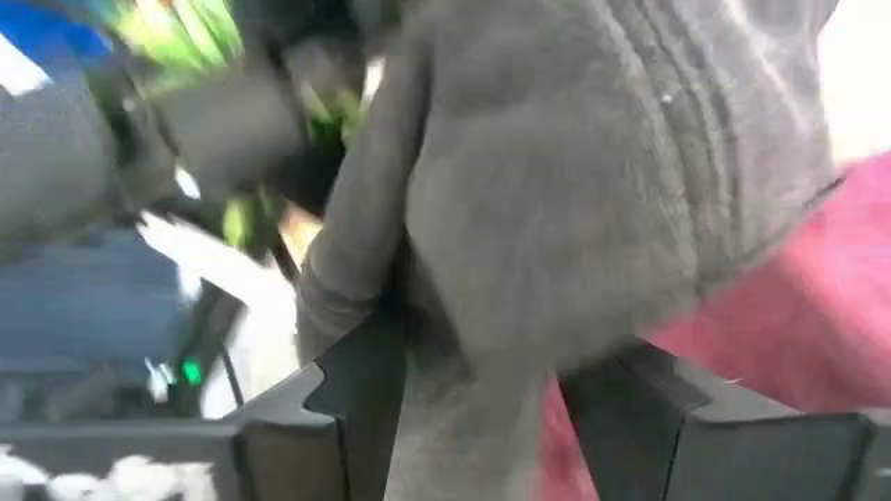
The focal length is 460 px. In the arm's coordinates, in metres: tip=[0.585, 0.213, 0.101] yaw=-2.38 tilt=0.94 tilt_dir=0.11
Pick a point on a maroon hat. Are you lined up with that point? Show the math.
Maroon hat: at (780, 320)
Spot straight below the gripper: (488, 328)
Gap right in the picture: about 0.037 m
Gap up in the picture: about 0.002 m
Picture right, in the arm's axes = (cos(yaw), sin(yaw)) = (cos(-2.38), sin(-2.38)) = (-0.724, -0.690)
Picture up, in the arm's axes = (-sin(yaw), cos(yaw)) = (0.690, -0.724)
Move = gap right * picture right + gap up * picture up = 0.037 * (-0.724, -0.690) + 0.002 * (0.690, -0.724) = (-0.025, -0.027) m
New position = tip + move = (0.585, 0.213) + (-0.025, -0.027) = (0.560, 0.186) m
Distance to move = sqrt((-0.025)^2 + (-0.027)^2) = 0.037 m
Lined up (within 0.02 m)? 0.037 >= 0.02, so no
